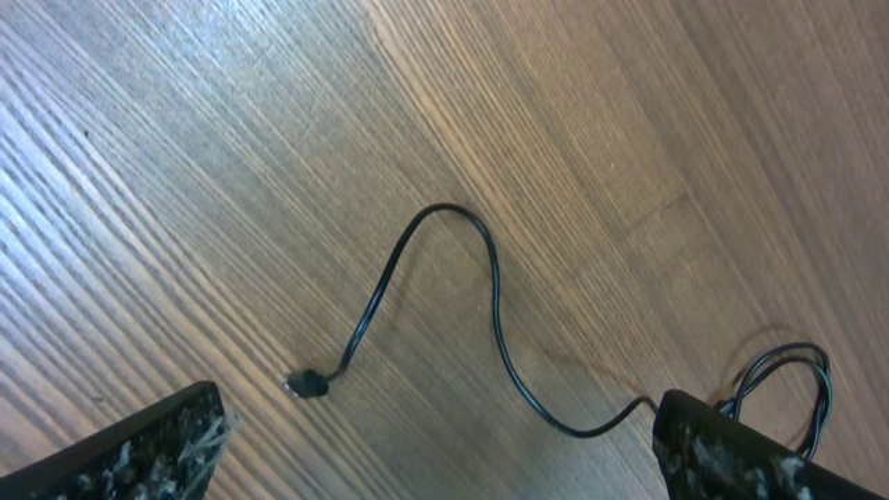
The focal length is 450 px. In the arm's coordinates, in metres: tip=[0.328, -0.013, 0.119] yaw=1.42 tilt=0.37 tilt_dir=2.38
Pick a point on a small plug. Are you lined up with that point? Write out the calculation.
Small plug: pixel (307, 384)
Going straight down, the gripper lands at: (384, 278)
Gap right in the picture: about -0.040 m
Gap up in the picture: about -0.053 m
Picture right, in the arm's axes = (cos(yaw), sin(yaw)) = (cos(1.42), sin(1.42)) = (0.150, 0.989)
Picture up, in the arm's axes = (-sin(yaw), cos(yaw)) = (-0.989, 0.150)
Move = gap right * picture right + gap up * picture up = -0.040 * (0.150, 0.989) + (-0.053) * (-0.989, 0.150) = (0.046, -0.048) m
Goal = tip + move = (0.328, -0.013) + (0.046, -0.048) = (0.374, -0.061) m
Length of the move = sqrt(0.046^2 + (-0.048)^2) = 0.066 m
Lined up (within 0.02 m)? 0.066 >= 0.02, so no
